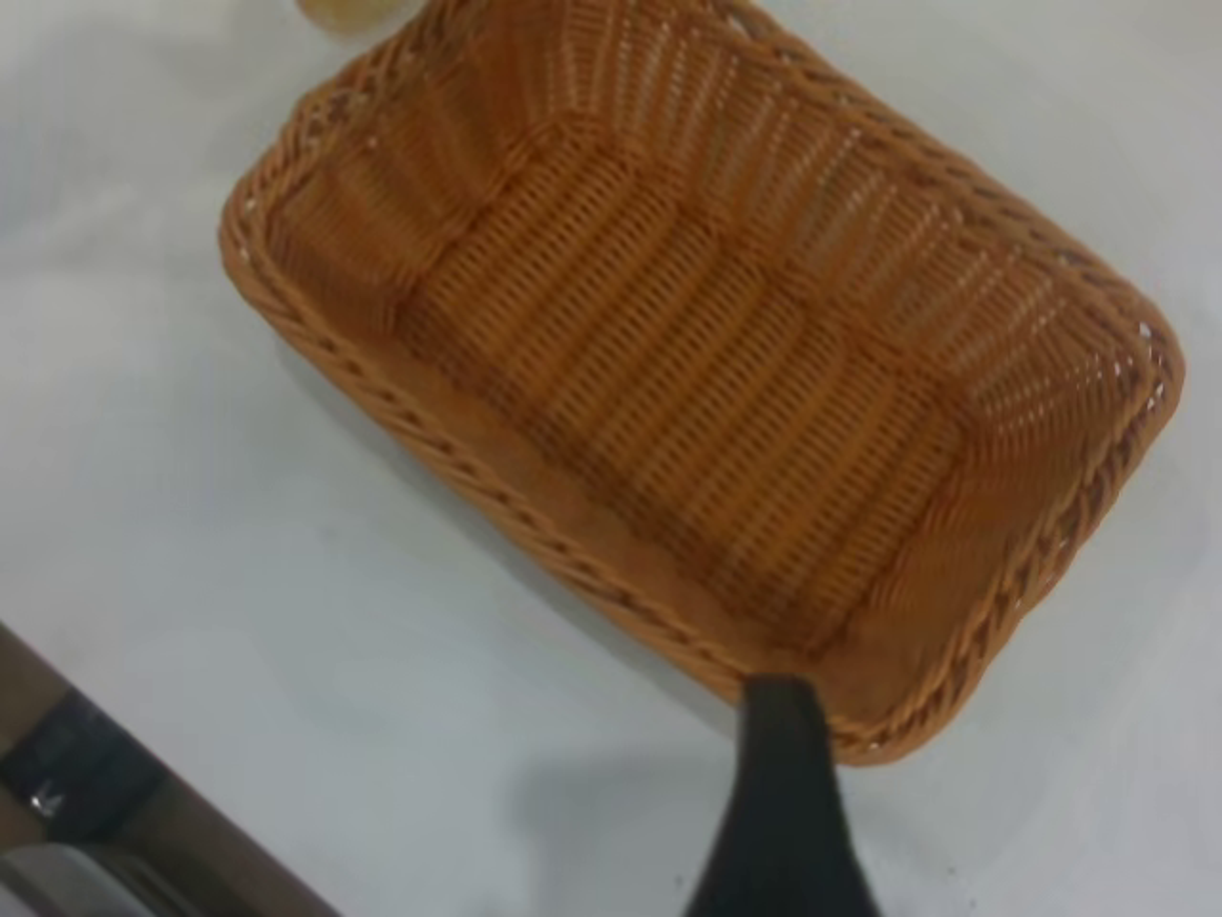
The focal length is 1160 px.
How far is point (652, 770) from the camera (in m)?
0.437
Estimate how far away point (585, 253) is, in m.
0.481
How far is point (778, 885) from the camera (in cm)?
8.6
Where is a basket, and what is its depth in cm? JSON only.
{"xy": [783, 383], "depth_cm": 47.2}
